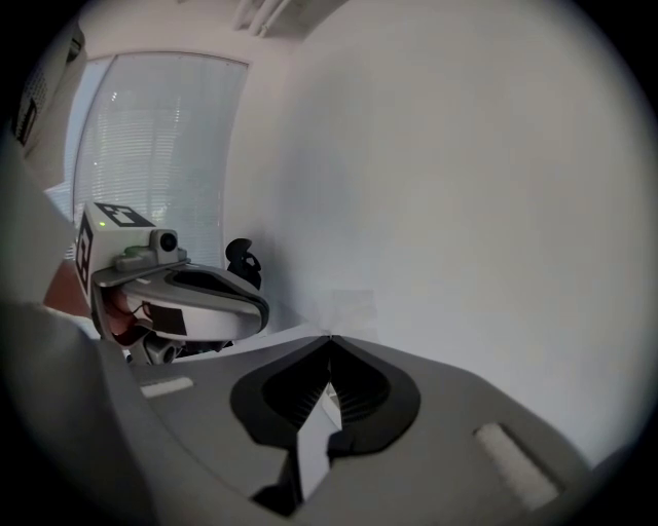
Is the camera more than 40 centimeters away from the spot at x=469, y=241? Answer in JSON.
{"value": false}

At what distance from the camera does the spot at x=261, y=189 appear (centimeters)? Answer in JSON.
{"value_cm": 83.6}

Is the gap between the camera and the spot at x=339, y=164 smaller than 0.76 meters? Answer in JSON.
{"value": true}

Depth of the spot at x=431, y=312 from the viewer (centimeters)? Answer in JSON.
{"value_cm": 28.6}

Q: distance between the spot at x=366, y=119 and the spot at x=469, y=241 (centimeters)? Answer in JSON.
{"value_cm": 41.9}

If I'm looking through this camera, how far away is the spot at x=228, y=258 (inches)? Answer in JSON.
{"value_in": 32.2}

